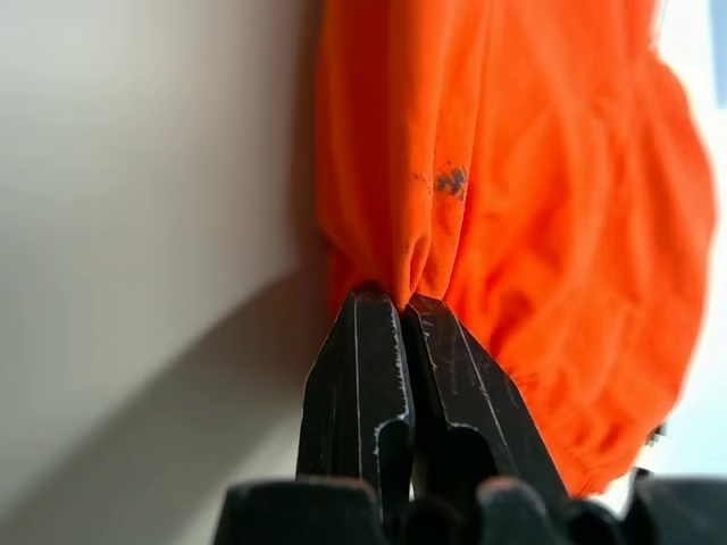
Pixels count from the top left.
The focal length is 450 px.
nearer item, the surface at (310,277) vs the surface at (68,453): surface at (68,453)
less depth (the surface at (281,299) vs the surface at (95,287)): surface at (95,287)
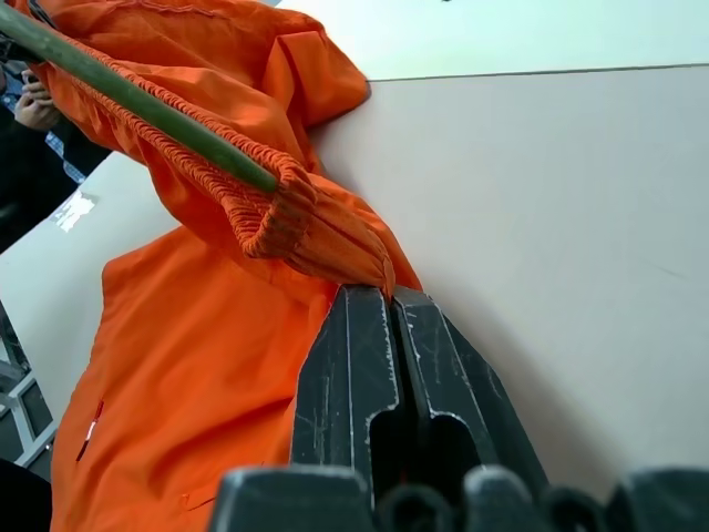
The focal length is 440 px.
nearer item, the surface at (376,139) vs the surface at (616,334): surface at (616,334)
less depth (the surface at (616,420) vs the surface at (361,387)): surface at (361,387)
